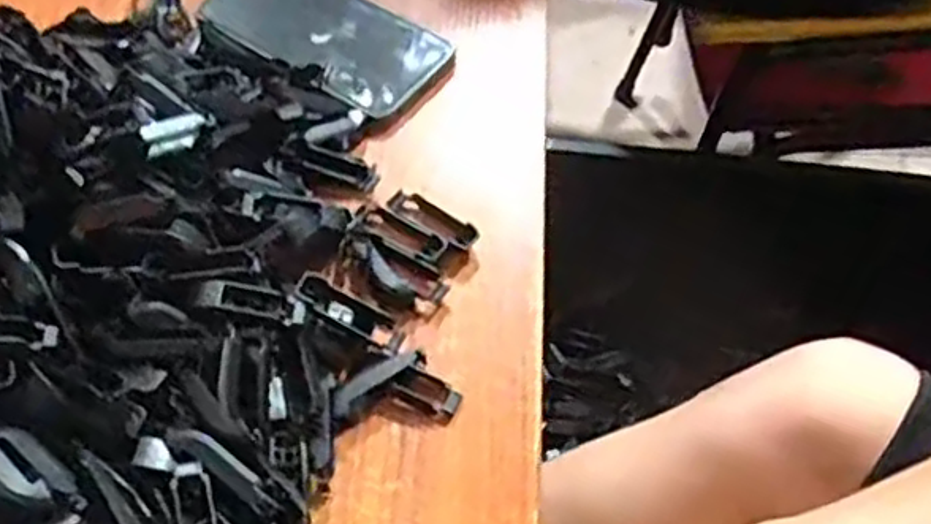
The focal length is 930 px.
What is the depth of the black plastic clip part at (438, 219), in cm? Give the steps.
Edge pixels: (392, 196), (475, 242)
Actual span ≈ 5.2 cm
Span in the image = √((475 − 392)² + (242 − 196)²) = 95 px
Depth = focal length × actual span ÷ span in the image = 930 × 5.2 ÷ 95 = 50.9 cm
